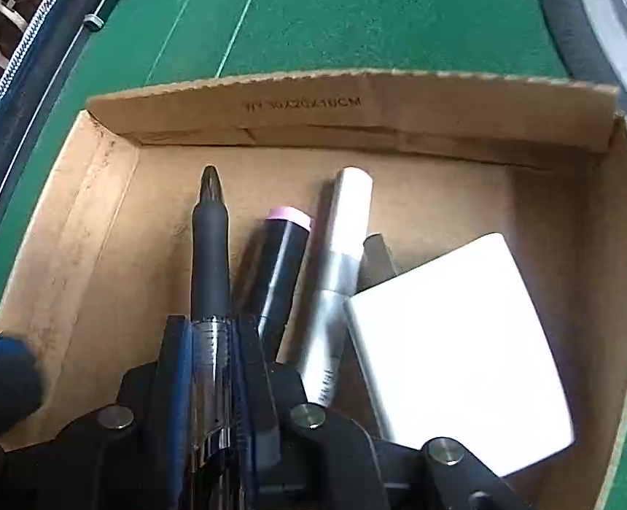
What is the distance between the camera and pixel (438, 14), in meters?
0.165m
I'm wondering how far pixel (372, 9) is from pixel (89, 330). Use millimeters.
190mm
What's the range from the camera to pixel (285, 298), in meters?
0.144m
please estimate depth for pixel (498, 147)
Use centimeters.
13.0cm
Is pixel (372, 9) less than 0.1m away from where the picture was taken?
no
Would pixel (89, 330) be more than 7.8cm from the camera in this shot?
yes
